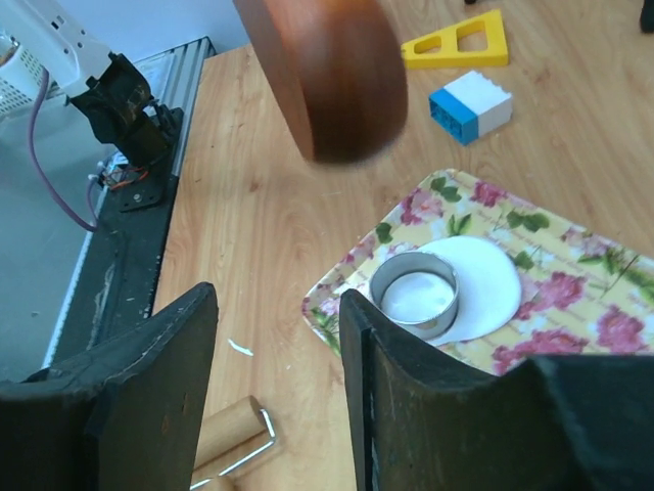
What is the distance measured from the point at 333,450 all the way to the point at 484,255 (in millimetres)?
204

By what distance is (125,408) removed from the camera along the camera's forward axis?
68 millimetres

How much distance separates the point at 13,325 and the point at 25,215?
0.213m

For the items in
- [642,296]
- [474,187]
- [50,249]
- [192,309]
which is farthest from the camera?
[50,249]

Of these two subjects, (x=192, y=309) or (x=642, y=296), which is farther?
(x=642, y=296)

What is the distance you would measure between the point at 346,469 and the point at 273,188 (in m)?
0.317

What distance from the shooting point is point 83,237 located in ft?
1.900

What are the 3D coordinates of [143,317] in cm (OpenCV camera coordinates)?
(-20.4, 8.0, 47.3)

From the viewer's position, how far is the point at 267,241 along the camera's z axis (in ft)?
1.587

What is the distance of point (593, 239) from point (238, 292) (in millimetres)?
324

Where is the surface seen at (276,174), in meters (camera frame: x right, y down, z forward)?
(-0.064, -0.088, 0.542)

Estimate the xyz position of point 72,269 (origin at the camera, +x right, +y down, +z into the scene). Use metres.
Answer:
(-0.335, 0.031, 0.549)

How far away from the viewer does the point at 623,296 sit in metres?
0.349

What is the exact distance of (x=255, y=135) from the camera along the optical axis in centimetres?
59.7

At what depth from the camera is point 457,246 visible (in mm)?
398

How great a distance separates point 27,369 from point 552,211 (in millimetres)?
576

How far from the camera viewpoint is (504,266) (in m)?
0.376

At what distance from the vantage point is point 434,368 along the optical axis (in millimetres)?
80

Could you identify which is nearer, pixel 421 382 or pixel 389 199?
pixel 421 382

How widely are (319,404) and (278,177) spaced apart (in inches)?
11.00

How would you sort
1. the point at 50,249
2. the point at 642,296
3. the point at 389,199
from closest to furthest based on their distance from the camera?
the point at 642,296
the point at 389,199
the point at 50,249

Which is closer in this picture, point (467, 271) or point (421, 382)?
point (421, 382)

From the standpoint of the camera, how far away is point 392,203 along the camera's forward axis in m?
0.466
